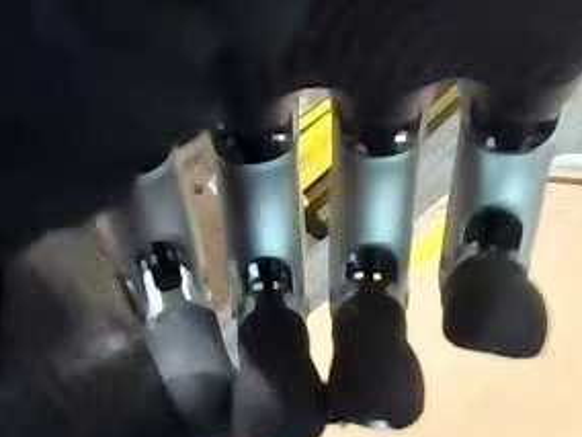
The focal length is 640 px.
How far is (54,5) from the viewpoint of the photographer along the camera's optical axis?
0.206 ft

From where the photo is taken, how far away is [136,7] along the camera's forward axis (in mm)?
67

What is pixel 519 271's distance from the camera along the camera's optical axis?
0.106m

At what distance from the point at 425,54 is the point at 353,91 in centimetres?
1.0

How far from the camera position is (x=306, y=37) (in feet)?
0.265

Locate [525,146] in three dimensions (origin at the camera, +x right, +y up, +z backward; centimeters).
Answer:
(3.5, 1.0, -10.3)

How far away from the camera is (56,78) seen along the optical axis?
0.218ft

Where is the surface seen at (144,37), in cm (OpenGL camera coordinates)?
(-1.5, 1.7, -6.9)

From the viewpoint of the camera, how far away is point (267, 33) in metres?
0.078

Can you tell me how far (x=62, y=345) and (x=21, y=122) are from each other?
0.059 metres

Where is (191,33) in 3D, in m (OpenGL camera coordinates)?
(-0.010, 0.018, -0.072)

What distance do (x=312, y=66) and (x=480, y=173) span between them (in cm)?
3.7

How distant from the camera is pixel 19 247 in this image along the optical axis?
0.278ft

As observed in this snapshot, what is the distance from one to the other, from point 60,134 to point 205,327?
0.252 ft

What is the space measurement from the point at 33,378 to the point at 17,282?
0.70 inches

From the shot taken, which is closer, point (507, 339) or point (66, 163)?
point (66, 163)

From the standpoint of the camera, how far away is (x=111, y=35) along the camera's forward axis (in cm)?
6.7

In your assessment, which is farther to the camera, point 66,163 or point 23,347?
point 23,347

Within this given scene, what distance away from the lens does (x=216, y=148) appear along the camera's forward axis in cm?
11.5
